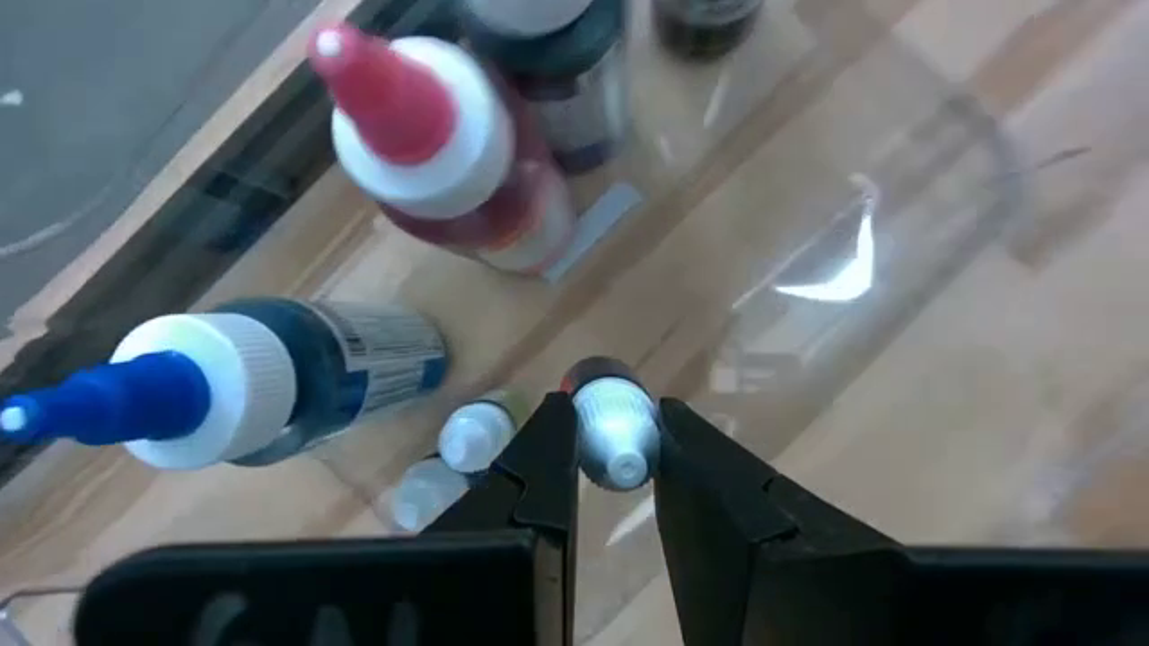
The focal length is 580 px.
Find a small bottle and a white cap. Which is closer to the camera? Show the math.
Small bottle: pixel (444, 155), depth ~ 9.1 cm
White cap: pixel (476, 431), depth ~ 15.2 cm
Depths: 9.1 < 15.2
Answer: small bottle
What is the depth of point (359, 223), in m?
0.195
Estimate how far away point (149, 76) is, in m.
0.200
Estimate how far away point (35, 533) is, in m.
0.210
